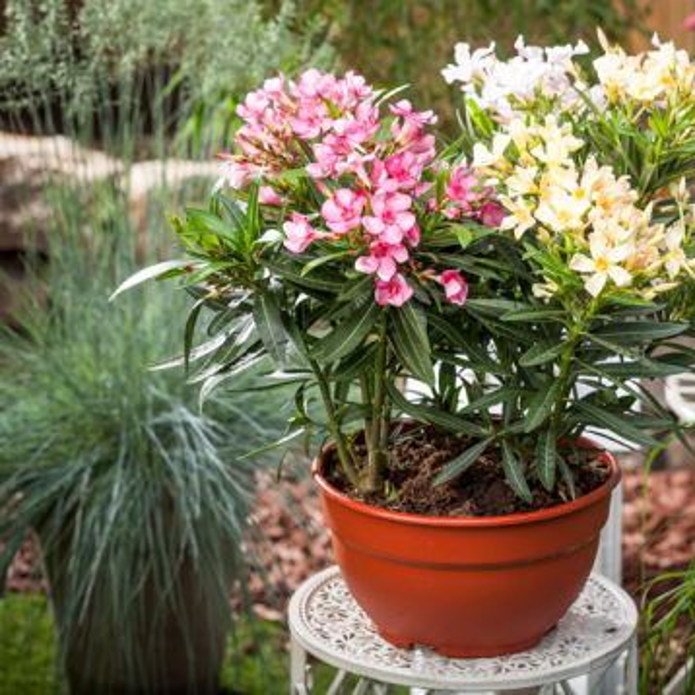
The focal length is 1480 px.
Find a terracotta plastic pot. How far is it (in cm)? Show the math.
Location: (468, 567)
Opposite edges: (344, 571), (593, 563)
Size in the image = sqrt((593 - 344)**2 + (571 - 563)**2) = 249 px
True size ~ 22.0 cm
Distance from the camera = focal length * true size / size in the image = 1480 * 22.0 / 249 = 130.8 cm
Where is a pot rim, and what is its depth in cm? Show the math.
Location: (480, 519)
Opposite edges: (325, 496), (620, 480)
Size in the image = sqrt((620 - 325)**2 + (496 - 480)**2) = 295 px
True size ~ 26.6 cm
Distance from the camera = focal length * true size / size in the image = 1480 * 26.6 / 295 = 133.5 cm
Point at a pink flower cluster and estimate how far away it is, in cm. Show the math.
Location: (354, 175)
Opposite edges: (245, 99), (466, 286)
Size in the image = sqrt((466 - 245)**2 + (286 - 99)**2) = 289 px
True size ~ 23.9 cm
Distance from the camera = focal length * true size / size in the image = 1480 * 23.9 / 289 = 122.4 cm
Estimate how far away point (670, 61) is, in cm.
123.6
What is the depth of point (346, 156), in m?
1.22
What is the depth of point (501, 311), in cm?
125.4
